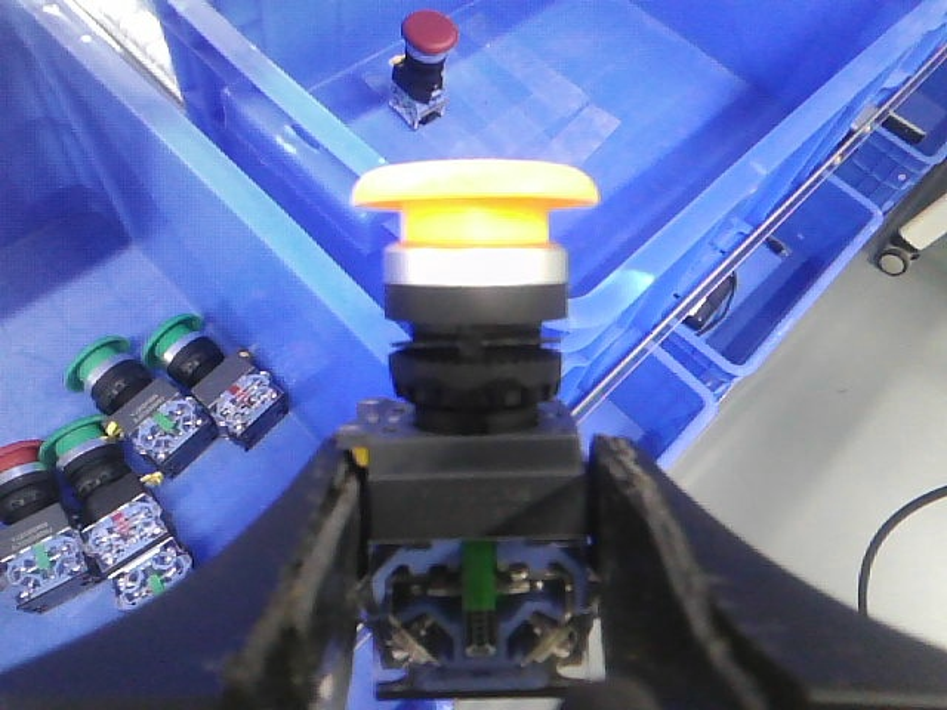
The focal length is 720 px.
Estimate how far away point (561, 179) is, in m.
0.104
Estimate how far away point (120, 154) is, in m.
0.359
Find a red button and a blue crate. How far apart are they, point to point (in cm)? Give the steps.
Red button: at (429, 30), depth ≈ 49.3 cm
Blue crate: at (699, 110), depth ≈ 60.2 cm
Difference across the image ≈ 21.7 cm
Depth difference = 60.2 - 49.3 = 10.9 cm
Total distance = √(difference across the image² + depth difference²) = √(21.7² + 10.9²) = 24.3 cm
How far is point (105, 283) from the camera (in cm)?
44.2
